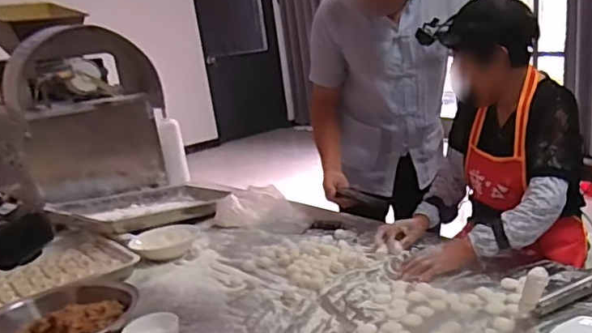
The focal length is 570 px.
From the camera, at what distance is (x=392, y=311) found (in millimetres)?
1082

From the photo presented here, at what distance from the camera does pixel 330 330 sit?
3.490 feet

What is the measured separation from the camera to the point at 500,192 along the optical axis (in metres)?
1.30

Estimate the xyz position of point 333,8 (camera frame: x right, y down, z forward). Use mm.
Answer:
(109, -412, 1548)

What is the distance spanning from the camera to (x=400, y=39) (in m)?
1.55

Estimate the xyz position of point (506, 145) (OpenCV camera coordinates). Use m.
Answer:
(0.508, -0.053, 1.308)

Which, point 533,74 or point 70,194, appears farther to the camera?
point 70,194

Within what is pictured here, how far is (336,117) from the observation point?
167.4 cm

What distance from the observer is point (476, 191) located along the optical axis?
4.496 feet

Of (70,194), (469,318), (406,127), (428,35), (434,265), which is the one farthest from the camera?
(70,194)

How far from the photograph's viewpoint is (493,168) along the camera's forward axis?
1320 millimetres

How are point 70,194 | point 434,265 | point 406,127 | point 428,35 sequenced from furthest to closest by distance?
point 70,194 → point 406,127 → point 428,35 → point 434,265

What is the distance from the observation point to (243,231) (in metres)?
1.62

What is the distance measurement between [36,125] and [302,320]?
3.508 feet

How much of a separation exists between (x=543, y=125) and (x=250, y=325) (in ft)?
2.50

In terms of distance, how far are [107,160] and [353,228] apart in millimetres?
840

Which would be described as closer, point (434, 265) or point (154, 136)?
point (434, 265)

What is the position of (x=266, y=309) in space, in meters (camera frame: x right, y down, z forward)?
(-0.055, 0.295, 1.181)

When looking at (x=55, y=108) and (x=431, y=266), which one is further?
(x=55, y=108)

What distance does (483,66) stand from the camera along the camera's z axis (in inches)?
50.38

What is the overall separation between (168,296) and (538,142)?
88.9 centimetres

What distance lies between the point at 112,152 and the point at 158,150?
0.13 metres

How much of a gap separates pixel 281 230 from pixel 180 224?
27.6 centimetres
